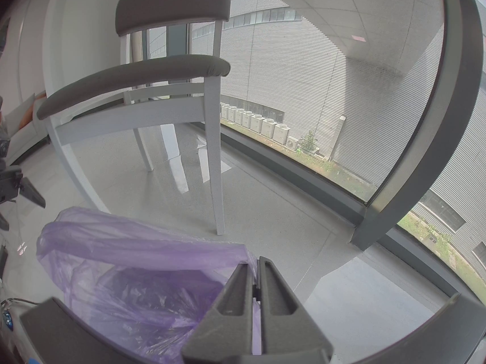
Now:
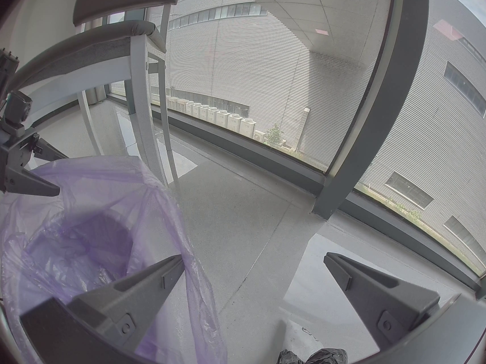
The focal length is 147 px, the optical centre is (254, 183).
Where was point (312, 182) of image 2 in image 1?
[352, 212]
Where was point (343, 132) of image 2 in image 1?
[389, 166]
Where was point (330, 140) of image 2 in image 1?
[376, 173]
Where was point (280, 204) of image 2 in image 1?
[322, 233]
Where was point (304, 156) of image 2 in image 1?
[348, 185]
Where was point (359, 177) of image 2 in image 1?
[400, 218]
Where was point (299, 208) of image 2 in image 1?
[339, 237]
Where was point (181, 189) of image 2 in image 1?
[228, 209]
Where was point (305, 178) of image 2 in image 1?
[347, 208]
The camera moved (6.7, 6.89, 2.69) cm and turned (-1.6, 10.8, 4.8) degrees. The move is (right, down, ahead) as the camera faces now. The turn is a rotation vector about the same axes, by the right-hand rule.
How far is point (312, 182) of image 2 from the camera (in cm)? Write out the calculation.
In image 1: (352, 212)
Lens distortion: too large to triangulate
Depth by eye: about 50.3 cm
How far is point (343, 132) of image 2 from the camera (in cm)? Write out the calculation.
In image 1: (389, 166)
Lens distortion: too large to triangulate
Depth by eye: about 42.7 cm
